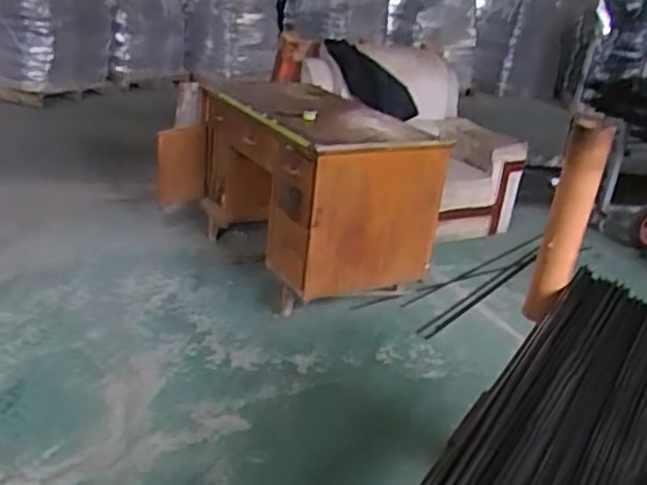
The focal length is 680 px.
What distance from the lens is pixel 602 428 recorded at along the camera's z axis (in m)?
1.19

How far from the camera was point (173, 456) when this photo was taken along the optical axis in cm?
194.0

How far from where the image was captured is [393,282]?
2.88 meters

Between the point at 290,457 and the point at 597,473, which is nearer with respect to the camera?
the point at 597,473

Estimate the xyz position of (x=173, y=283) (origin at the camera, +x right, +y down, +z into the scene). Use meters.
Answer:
(-0.628, 0.170, 2.855)

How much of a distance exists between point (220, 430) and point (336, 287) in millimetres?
852

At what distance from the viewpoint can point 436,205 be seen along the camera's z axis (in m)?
2.89

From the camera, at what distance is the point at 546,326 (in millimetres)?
1538

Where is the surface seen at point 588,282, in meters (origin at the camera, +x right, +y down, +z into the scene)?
(0.674, 0.101, 1.754)

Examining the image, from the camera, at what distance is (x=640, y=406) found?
4.196 feet

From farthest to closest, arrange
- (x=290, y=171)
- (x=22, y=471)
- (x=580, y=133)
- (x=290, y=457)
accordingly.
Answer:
(x=290, y=171)
(x=290, y=457)
(x=22, y=471)
(x=580, y=133)

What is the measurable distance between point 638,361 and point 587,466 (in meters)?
0.42

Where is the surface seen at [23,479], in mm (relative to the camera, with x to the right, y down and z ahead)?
(-788, 623, 1785)

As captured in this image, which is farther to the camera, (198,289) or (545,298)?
(198,289)

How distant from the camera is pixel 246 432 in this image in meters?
2.10

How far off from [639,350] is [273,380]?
127.6 centimetres

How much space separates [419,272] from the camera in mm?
2915

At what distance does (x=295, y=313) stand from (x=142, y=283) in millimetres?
655

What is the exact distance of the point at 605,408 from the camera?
49.33 inches

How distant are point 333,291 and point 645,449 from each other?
165.1 centimetres

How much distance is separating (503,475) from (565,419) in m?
0.20

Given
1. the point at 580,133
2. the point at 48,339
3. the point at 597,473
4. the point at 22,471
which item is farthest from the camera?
the point at 48,339

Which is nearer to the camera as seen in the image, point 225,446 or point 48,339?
point 225,446
